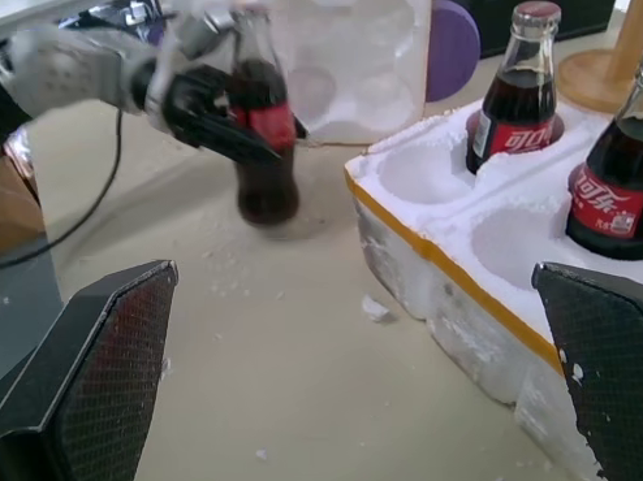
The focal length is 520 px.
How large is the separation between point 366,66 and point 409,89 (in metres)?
0.050

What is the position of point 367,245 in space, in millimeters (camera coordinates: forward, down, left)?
(385, 3, -34)

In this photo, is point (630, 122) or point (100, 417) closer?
point (100, 417)

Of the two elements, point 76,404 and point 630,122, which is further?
point 630,122

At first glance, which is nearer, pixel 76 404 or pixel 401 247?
pixel 76 404

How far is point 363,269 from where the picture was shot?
429 mm

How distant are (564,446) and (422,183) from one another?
0.188 meters

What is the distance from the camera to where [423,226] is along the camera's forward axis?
12.15 inches

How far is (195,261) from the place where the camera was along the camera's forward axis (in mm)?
451

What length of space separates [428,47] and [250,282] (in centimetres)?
30.9

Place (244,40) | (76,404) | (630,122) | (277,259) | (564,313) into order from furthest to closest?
(277,259) > (244,40) > (630,122) > (564,313) > (76,404)

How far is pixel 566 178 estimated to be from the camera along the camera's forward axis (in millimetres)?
334

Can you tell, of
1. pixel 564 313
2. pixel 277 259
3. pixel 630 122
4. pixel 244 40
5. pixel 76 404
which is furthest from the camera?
pixel 277 259

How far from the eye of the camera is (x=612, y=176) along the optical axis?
290 millimetres

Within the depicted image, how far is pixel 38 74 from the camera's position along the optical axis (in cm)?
39.1

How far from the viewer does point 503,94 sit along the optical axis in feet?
1.149

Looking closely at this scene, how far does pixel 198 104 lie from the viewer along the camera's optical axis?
373mm

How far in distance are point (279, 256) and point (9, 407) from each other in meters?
0.392

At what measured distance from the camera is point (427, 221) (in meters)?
0.312

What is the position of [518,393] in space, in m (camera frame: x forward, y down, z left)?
(0.296, 0.086, -0.110)

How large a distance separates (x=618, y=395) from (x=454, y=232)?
0.232m

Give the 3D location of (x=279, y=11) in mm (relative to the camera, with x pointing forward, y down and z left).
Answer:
(459, -208, 38)

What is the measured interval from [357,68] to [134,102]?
213mm
